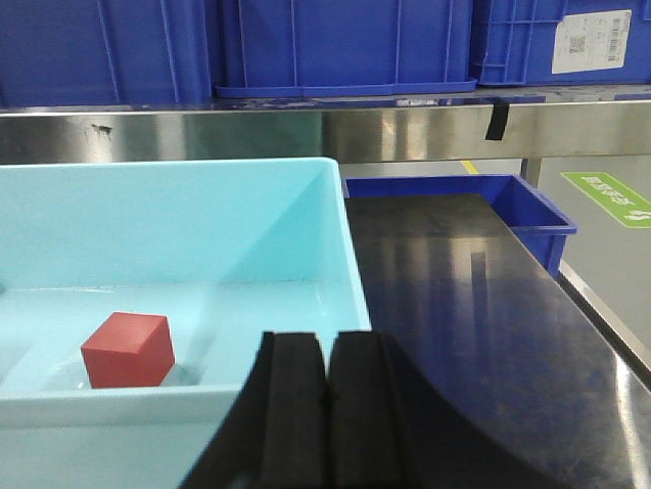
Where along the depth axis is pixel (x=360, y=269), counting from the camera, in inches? The depth is 16.9 inches.
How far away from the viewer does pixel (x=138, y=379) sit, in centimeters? Estimated at 28.0 centimeters.
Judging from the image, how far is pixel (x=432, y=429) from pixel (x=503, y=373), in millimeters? Estimated: 259 millimeters.
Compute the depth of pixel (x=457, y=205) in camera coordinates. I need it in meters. It's 0.553 meters away.
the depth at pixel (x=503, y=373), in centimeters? Depth: 31.5 centimeters.
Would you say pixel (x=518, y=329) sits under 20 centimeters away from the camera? no
